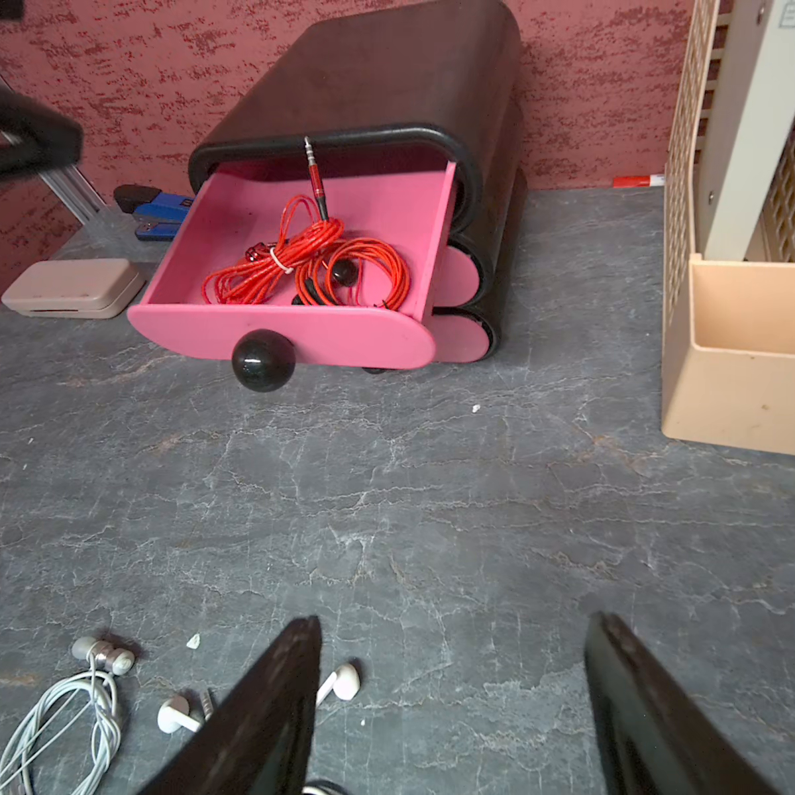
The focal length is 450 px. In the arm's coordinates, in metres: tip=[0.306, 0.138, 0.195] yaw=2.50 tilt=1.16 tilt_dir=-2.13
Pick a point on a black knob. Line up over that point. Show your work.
Black knob: at (263, 362)
Where the gripper would land: (518, 726)
Error right in the image ≈ -0.102 m
Error up in the image ≈ 0.128 m
Image right, in the arm's axes = (cos(yaw), sin(yaw)) = (cos(2.50), sin(2.50)) = (-0.801, 0.598)
Image up, in the arm's axes = (-sin(yaw), cos(yaw)) = (-0.598, -0.801)
Move = error right × image right + error up × image up = -0.102 × (-0.801, 0.598) + 0.128 × (-0.598, -0.801) = (0.005, -0.164) m
Target = tip + move = (0.306, 0.138) + (0.005, -0.164) = (0.311, -0.026) m
Distance to move = √(0.005² + (-0.164)²) = 0.164 m
Lined up to begin with (within 0.02 m)? 0.164 ≥ 0.02, so no
